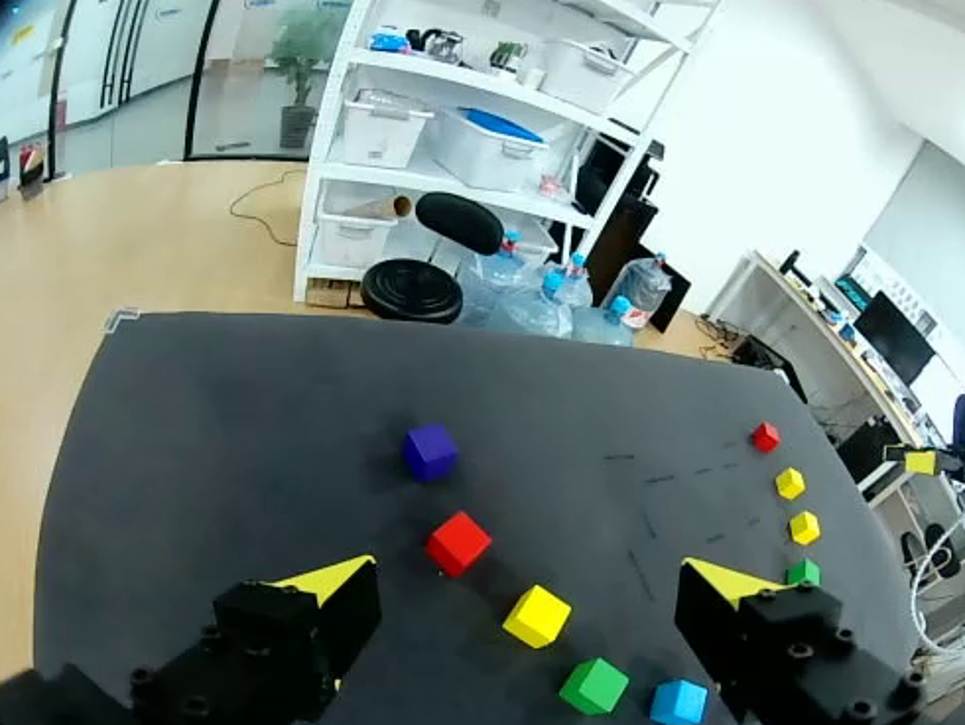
Q1. With the gripper opened to 0.019m, will the end blue cube seen at 432,452 fit between the fingers? (Y/N)
A1. N

Q2. Estimate the distance between the camera and the red cube seen at 457,542. I need it in metres.
A2. 0.261m

